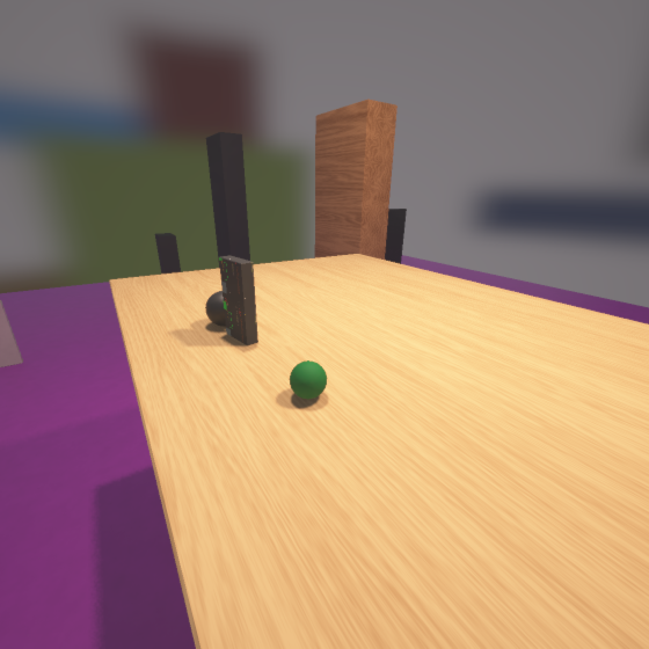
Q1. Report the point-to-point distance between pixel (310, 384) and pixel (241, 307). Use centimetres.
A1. 17.7

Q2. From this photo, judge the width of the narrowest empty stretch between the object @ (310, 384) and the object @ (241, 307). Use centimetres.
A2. 13.1

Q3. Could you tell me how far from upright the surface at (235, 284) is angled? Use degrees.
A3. 0

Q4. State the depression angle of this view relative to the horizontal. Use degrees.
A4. 22

